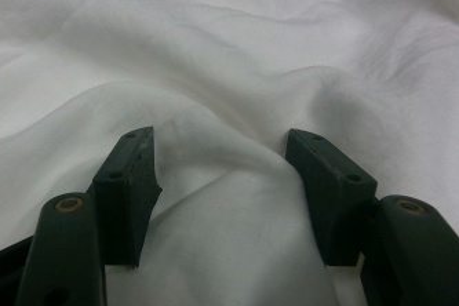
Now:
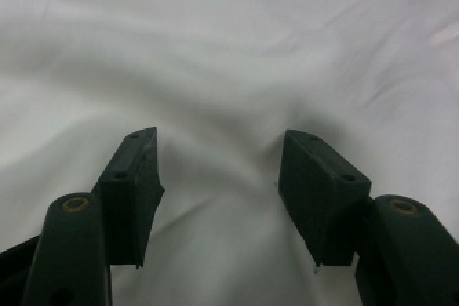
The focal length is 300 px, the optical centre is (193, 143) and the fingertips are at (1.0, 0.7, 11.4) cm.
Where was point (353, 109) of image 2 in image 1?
[374, 89]
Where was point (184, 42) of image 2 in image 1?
[201, 11]
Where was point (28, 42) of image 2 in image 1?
[38, 5]
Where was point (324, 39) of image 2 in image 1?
[348, 12]
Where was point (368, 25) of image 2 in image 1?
out of view
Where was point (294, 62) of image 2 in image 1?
[317, 34]
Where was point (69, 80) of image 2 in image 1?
[81, 46]
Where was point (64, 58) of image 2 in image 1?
[74, 23]
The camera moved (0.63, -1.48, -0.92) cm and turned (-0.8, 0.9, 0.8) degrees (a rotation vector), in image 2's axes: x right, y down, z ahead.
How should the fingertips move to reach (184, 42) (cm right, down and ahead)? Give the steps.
In image 1: (201, 11)
Lens distortion: small
Without the rotation = (201, 11) rotated by (0.8, -0.9, -0.8) degrees = (194, 6)
Shift in y = 6 - 42 = -36 px
Pixels from centre = 6 - 143 = -137 px
Depth = (focal length * move down - pixels from centre * move ahead) / shift = (300 * (-1.48) - (-137) * (-0.92)) / (-36) = (-444 - 126.04) / (-36) = -570.04 / (-36) = 15.8 cm
Right of the camera = (x - centre x) * depth / focal length = (184 - 193) * 15.8 / 300 = -0.5 cm
Down from the camera = (y - centre y) * depth / focal length = (42 - 143) * 15.8 / 300 = -5.3 cm
From the fingertips = (right, down, depth) - fingertips = (-0.5, -5.3, 15.8) - (1.0, 0.7, 11.4) = (-1.5, -6.0, 4.4) cm
Between the fingers? no
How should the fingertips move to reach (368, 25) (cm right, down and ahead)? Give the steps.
In image 1: out of view, so can't triangulate
Estimated depth ~ 16.4 cm
Right of the camera = (x - centre x) * depth / focal length = (368 - 193) * 16.4 / 300 = 9.6 cm
Down from the camera = (y - centre y) * depth / focal length = (25 - 143) * 16.4 / 300 = -6.5 cm
From the fingertips = (right, down, depth) - fingertips = (9.6, -6.5, 16.4) - (1.0, 0.7, 11.4) = (8.6, -7.2, 5.0) cm
Between the fingers? no
